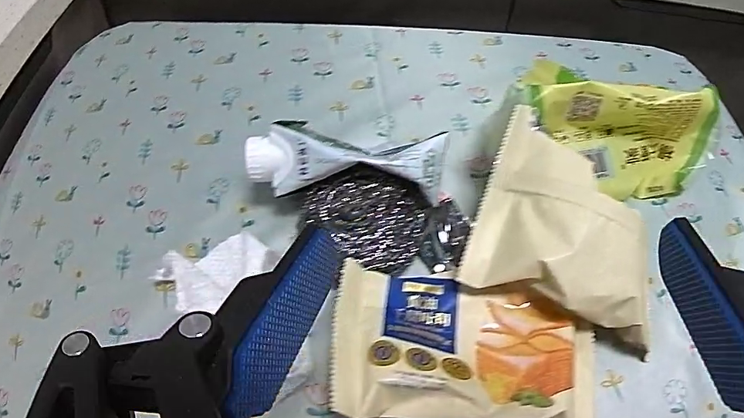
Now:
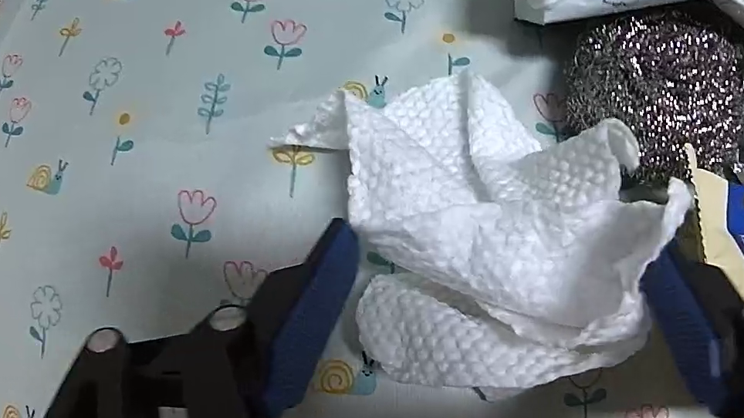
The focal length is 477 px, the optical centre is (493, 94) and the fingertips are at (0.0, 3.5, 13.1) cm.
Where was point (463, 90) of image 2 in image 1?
[243, 241]
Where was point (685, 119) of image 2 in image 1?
[355, 243]
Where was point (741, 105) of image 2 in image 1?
[414, 224]
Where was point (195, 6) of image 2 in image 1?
[107, 205]
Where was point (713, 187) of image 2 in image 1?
[376, 281]
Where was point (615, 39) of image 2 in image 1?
[315, 199]
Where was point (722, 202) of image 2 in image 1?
[382, 289]
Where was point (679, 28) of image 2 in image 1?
[351, 185]
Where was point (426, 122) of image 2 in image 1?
[223, 262]
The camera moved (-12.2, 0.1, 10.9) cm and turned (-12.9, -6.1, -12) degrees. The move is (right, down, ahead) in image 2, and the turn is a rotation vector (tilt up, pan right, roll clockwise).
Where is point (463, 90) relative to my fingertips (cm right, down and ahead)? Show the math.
Match in image 1: (243, 241)
Lens distortion: too large to triangulate
Depth by eye ≈ 16.5 cm
Right of the camera = (x - centre x) × depth / focal length = (463 - 493) × 16.5 / 477 = -1.0 cm
Down from the camera = (y - centre y) × depth / focal length = (90 - 94) × 16.5 / 477 = -0.1 cm
From the fingertips = (right, down, depth) - fingertips = (-1.0, -0.1, 16.5) - (0.0, 3.5, 13.1) = (-1.0, -3.6, 3.4) cm
Would the fingertips close on that exact spot? no
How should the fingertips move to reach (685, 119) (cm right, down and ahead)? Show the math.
Match in image 1: (355, 243)
Lens distortion: too large to triangulate
Depth by eye ≈ 15.2 cm
Right of the camera ≈ 6.5 cm
Down from the camera ≈ 0.9 cm
From the fingertips = (right, down, depth) - fingertips = (6.5, 0.9, 15.2) - (0.0, 3.5, 13.1) = (6.5, -2.6, 2.1) cm
Would the fingertips close on that exact spot? no
